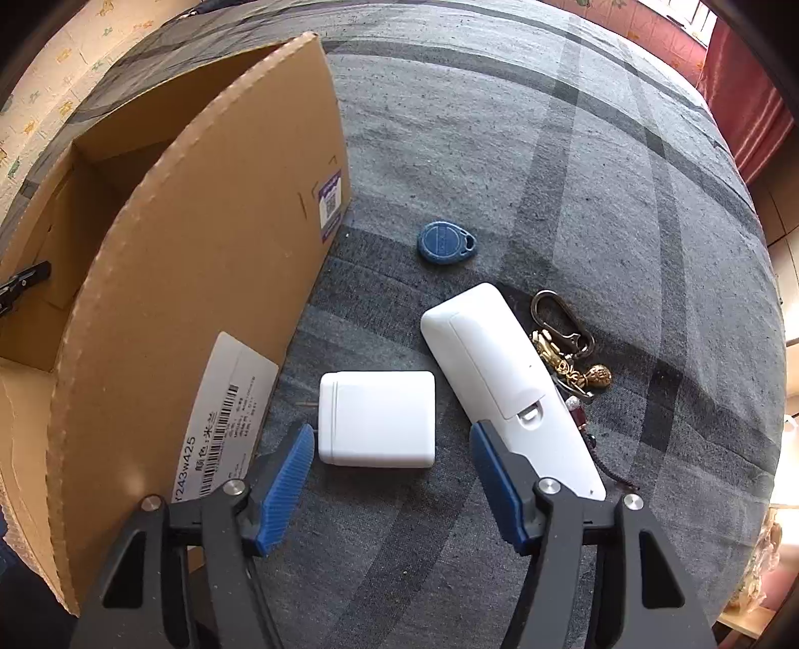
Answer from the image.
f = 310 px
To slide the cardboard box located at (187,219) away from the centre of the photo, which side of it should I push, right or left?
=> right
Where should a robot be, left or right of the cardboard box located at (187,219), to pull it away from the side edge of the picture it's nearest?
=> right
